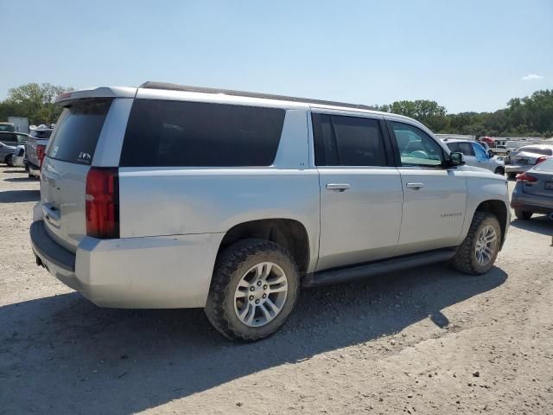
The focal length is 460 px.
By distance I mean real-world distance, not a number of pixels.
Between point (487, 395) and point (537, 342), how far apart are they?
1.12m

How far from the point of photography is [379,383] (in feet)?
10.5

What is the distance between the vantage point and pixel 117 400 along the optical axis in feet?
9.37

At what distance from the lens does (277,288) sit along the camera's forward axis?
149 inches

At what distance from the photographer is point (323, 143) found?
4047 millimetres

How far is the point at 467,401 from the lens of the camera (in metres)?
3.02

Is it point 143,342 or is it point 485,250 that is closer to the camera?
point 143,342

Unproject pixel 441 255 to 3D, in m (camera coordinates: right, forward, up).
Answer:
(1.84, 5.14, -0.54)

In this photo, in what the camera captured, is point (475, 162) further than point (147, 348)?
Yes

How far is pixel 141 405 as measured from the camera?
9.28ft

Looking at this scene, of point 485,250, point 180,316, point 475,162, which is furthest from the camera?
point 475,162

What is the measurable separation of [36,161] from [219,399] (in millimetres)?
12470

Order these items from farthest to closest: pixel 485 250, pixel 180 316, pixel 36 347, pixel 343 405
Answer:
pixel 485 250, pixel 180 316, pixel 36 347, pixel 343 405

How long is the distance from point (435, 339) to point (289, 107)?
2.33 meters

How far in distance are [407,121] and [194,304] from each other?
3.04 m

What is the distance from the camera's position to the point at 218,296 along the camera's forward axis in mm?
3420

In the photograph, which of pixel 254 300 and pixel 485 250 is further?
pixel 485 250

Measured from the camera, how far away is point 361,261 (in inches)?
174

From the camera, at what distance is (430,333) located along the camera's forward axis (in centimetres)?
401

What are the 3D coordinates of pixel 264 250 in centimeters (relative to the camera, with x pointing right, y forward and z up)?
(-9, 359, -33)

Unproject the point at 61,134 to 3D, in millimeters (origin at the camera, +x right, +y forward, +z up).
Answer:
(-1776, 3797, 604)

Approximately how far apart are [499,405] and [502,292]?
2.43 m

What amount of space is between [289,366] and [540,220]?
354 inches
